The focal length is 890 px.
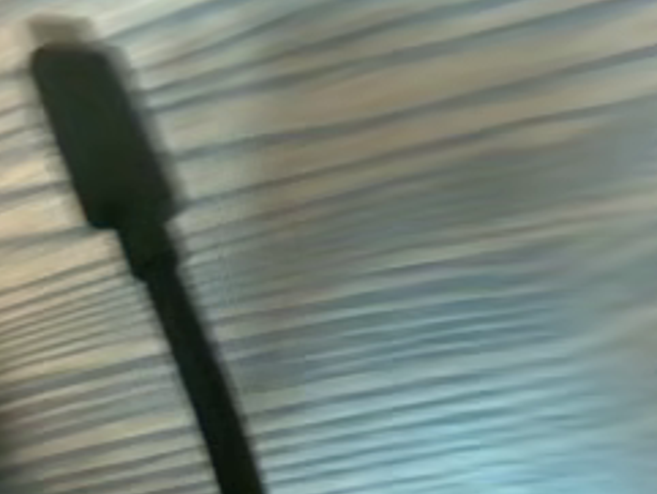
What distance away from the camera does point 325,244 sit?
0.17 meters

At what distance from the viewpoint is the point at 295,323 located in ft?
0.57

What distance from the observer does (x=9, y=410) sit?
18.3 cm

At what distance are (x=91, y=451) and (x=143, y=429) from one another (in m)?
0.01

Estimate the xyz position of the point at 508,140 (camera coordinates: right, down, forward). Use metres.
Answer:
(0.032, -0.019, 0.161)

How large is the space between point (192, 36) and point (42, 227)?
4.8 centimetres

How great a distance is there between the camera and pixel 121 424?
0.596ft

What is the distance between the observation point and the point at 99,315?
17.6 centimetres

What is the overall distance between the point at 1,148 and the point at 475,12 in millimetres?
92

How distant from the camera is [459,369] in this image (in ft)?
0.57

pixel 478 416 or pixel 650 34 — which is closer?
pixel 650 34

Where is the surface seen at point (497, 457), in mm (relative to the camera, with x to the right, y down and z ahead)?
(34, 42, 177)

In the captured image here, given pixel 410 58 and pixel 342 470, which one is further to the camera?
pixel 342 470

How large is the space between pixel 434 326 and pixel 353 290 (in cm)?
1.7

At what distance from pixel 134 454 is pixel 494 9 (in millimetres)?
113

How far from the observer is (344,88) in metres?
0.16

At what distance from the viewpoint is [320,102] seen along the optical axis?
16.2 cm

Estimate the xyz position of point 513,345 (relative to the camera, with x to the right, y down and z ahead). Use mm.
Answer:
(35, 19, 171)

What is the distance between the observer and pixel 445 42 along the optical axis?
0.16 m
